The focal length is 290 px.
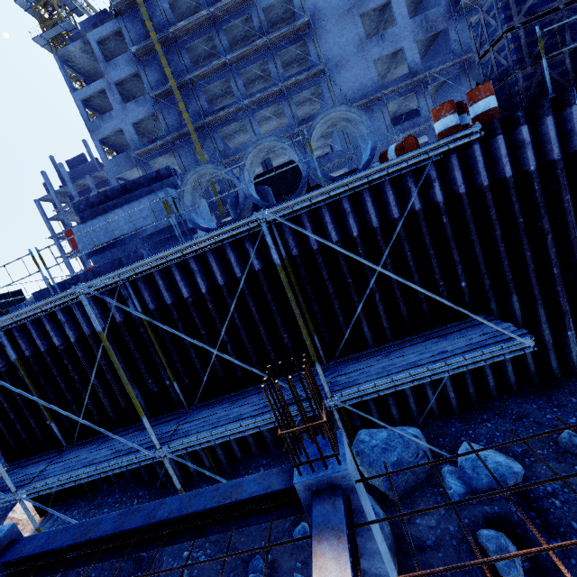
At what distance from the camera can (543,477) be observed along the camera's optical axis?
217 inches

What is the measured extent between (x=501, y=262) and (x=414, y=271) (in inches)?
78.2

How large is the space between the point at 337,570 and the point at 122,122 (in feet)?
123

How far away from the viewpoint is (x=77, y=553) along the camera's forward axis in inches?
141

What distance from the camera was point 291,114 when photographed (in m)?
27.9

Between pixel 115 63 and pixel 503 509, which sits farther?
pixel 115 63

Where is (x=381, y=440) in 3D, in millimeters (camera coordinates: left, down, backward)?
(-2013, 3277, -6223)

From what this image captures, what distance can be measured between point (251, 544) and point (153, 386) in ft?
14.5

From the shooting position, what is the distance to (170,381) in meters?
7.93

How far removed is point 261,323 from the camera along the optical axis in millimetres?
7406

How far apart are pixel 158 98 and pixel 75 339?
1098 inches

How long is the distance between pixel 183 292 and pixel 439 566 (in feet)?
23.9

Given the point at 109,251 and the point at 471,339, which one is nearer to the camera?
the point at 471,339

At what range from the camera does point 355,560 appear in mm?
2619

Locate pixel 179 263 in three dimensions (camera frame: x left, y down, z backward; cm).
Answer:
(277, -63, -734)

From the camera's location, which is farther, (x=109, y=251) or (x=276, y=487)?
(x=109, y=251)

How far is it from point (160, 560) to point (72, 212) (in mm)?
68868

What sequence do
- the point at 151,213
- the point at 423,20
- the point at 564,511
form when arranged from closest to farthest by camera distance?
the point at 564,511 → the point at 151,213 → the point at 423,20

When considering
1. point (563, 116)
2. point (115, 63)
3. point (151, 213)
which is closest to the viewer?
point (563, 116)

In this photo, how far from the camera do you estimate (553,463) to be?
18.6 ft

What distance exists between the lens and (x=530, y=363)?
7.11 meters

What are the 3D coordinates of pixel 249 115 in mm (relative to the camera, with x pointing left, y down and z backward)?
(3866, -17018, -28438)

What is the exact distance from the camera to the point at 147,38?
91.6 feet
